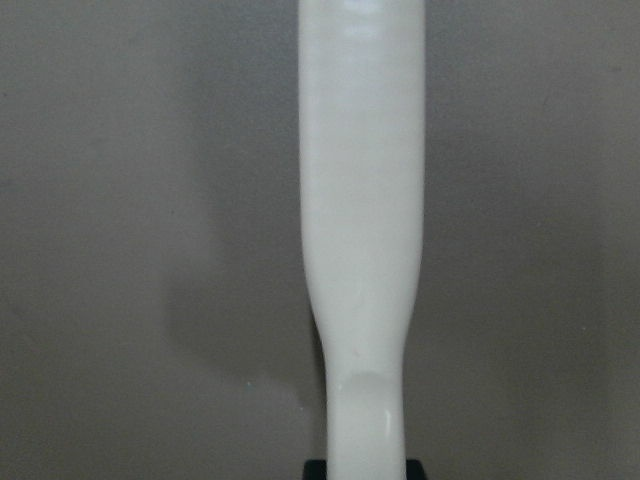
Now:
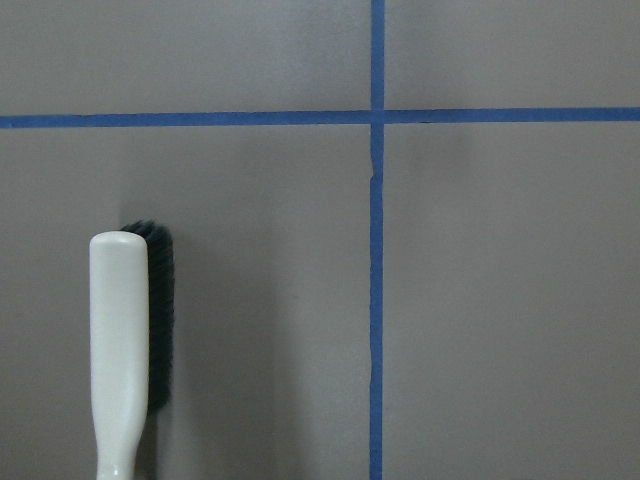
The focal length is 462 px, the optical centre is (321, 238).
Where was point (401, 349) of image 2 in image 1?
out of view
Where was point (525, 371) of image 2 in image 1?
out of view
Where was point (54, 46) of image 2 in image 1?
out of view
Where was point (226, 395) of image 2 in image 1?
[494, 260]
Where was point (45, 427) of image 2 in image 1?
[156, 345]
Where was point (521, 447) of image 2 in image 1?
out of view
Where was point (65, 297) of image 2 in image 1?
[188, 102]
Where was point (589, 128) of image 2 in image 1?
out of view
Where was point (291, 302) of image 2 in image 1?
[609, 77]
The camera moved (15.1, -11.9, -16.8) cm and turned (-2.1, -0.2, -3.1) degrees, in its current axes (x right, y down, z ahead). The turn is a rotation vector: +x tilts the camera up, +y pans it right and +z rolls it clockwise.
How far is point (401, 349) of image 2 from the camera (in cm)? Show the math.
Match in image 1: out of view, so can't triangulate
Estimated depth ≈ 35.9 cm
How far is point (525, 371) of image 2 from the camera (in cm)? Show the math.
Match in image 1: out of view, so can't triangulate
Estimated depth ≈ 35.5 cm
